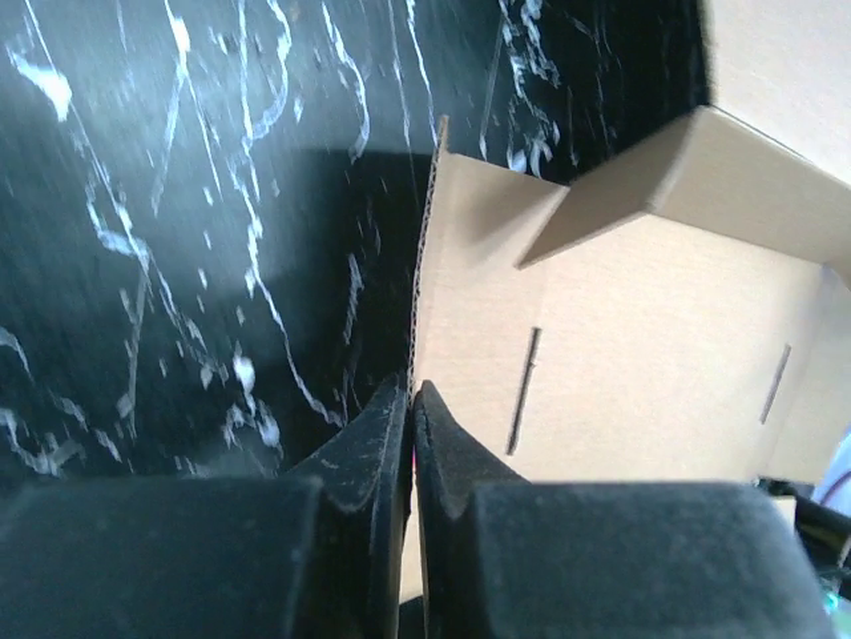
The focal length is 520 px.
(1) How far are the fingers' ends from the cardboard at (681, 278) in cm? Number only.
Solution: 18.2
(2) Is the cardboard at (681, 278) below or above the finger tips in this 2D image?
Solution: above
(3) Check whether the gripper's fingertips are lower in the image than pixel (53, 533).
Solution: no
